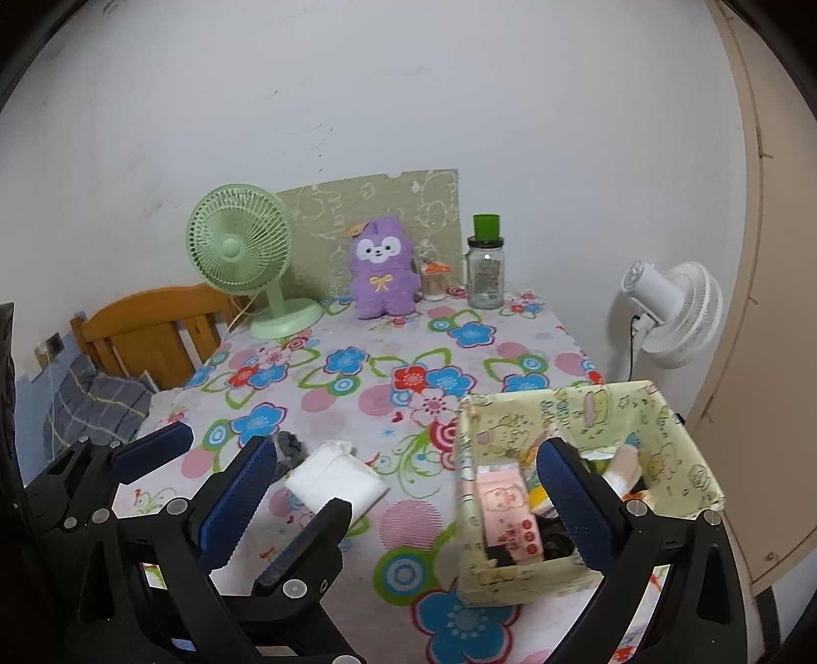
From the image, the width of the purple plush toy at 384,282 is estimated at 13 centimetres.
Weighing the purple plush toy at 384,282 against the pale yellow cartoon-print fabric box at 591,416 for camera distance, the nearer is the pale yellow cartoon-print fabric box.
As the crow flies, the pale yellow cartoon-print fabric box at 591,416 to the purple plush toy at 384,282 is 46 centimetres.
